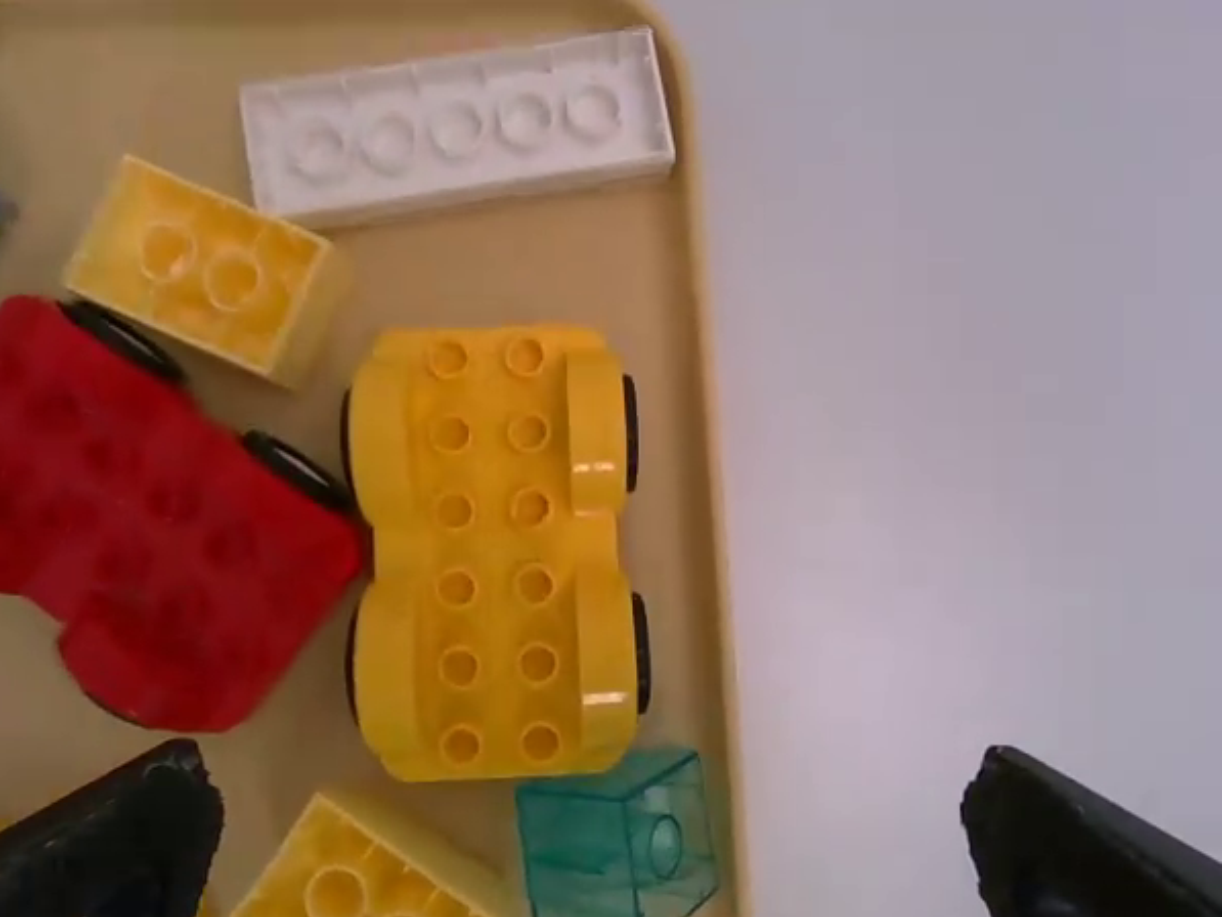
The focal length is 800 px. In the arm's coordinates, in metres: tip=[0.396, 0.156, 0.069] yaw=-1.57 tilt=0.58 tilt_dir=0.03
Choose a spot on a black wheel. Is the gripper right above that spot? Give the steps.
Black wheel: pixel (86, 316)
Where the gripper would land: (594, 713)
Offset right in the image ≈ -0.106 m
Offset up in the image ≈ 0.081 m
Image right, in the arm's axes = (cos(yaw), sin(yaw)) = (cos(-1.57), sin(-1.57)) = (0.001, -1.000)
Image up, in the arm's axes = (-sin(yaw), cos(yaw)) = (1.000, 0.001)
Move = offset right × image right + offset up × image up = -0.106 × (0.001, -1.000) + 0.081 × (1.000, 0.001) = (0.081, 0.106) m
Target = tip + move = (0.396, 0.156) + (0.081, 0.106) = (0.477, 0.262) m
Distance to move = √(0.081² + 0.106²) = 0.133 m
Lined up (within 0.02 m)? 0.133 ≥ 0.02, so no
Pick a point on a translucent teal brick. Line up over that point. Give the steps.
Translucent teal brick: pixel (619, 860)
Where the gripper would land: (594, 713)
Offset right in the image ≈ 0.005 m
Offset up in the image ≈ -0.033 m
Image right, in the arm's axes = (cos(yaw), sin(yaw)) = (cos(-1.57), sin(-1.57)) = (0.001, -1.000)
Image up, in the arm's axes = (-sin(yaw), cos(yaw)) = (1.000, 0.001)
Move = offset right × image right + offset up × image up = 0.005 × (0.001, -1.000) + (-0.033) × (1.000, 0.001) = (-0.033, -0.005) m
Target = tip + move = (0.396, 0.156) + (-0.033, -0.005) = (0.363, 0.151) m
Distance to move = √((-0.033)² + (-0.005)²) = 0.033 m
Lined up before moving (within 0.02 m)? 0.033 ≥ 0.02, so no
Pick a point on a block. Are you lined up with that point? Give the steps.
Block: pixel (359, 144)
Where the gripper would land: (594, 713)
Offset right in the image ≈ -0.054 m
Offset up in the image ≈ 0.126 m
Image right, in the arm's axes = (cos(yaw), sin(yaw)) = (cos(-1.57), sin(-1.57)) = (0.001, -1.000)
Image up, in the arm's axes = (-sin(yaw), cos(yaw)) = (1.000, 0.001)
Move = offset right × image right + offset up × image up = -0.054 × (0.001, -1.000) + 0.126 × (1.000, 0.001) = (0.126, 0.054) m
Target = tip + move = (0.396, 0.156) + (0.126, 0.054) = (0.522, 0.210) m
Distance to move = √(0.126² + 0.054²) = 0.137 m
Lined up (within 0.02 m)? 0.137 ≥ 0.02, so no
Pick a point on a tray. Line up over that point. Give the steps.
Tray: pixel (60, 86)
Where the gripper would land: (594, 713)
Offset right in the image ≈ -0.130 m
Offset up in the image ≈ 0.146 m
Image right, in the arm's axes = (cos(yaw), sin(yaw)) = (cos(-1.57), sin(-1.57)) = (0.001, -1.000)
Image up, in the arm's axes = (-sin(yaw), cos(yaw)) = (1.000, 0.001)
Move = offset right × image right + offset up × image up = -0.130 × (0.001, -1.000) + 0.146 × (1.000, 0.001) = (0.146, 0.130) m
Target = tip + move = (0.396, 0.156) + (0.146, 0.130) = (0.542, 0.286) m
Distance to move = √(0.146² + 0.130²) = 0.195 m
Lined up before moving (within 0.02 m)? 0.195 ≥ 0.02, so no
